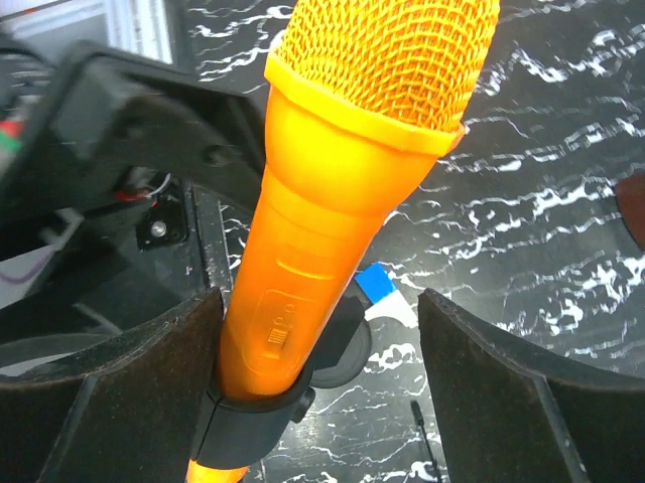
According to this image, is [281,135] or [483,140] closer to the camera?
[281,135]

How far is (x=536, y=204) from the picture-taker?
0.460m

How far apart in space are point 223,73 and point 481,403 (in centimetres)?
55.2

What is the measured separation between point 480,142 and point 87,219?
17.50 inches

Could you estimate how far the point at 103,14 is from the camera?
0.581 m

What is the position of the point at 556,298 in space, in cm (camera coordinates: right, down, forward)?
(26.5, 6.0, 44.4)

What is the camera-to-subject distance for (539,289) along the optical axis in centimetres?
44.8

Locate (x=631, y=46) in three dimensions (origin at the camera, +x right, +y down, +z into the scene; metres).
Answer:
(0.370, -0.239, 0.469)

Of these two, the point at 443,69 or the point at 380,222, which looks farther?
the point at 380,222

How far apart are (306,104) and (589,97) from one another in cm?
52.3

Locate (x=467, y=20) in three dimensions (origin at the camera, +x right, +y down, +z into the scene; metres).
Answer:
(0.029, -0.046, 0.079)

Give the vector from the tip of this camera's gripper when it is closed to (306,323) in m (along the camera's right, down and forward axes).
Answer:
(-0.003, 0.004, -0.030)

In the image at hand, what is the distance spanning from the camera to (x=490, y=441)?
0.276 ft

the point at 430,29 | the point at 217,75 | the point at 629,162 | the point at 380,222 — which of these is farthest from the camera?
the point at 217,75

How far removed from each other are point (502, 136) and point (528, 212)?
0.322 ft

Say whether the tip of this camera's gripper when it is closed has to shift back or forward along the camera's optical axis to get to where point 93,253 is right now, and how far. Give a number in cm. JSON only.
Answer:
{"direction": "forward", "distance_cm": 4.1}

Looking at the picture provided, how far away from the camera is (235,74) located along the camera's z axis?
0.535 metres

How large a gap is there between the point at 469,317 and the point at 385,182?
0.049m

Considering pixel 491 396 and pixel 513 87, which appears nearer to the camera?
pixel 491 396

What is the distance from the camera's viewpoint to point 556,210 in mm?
456

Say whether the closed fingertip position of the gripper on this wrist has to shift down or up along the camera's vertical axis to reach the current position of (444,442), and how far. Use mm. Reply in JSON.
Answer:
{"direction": "down", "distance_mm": 38}

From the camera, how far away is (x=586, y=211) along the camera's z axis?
17.79 inches

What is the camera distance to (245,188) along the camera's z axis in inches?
5.79

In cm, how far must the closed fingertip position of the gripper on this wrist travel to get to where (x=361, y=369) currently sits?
34.1

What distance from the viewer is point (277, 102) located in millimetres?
90

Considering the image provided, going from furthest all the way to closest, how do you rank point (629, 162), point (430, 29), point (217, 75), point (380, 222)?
point (217, 75)
point (629, 162)
point (380, 222)
point (430, 29)
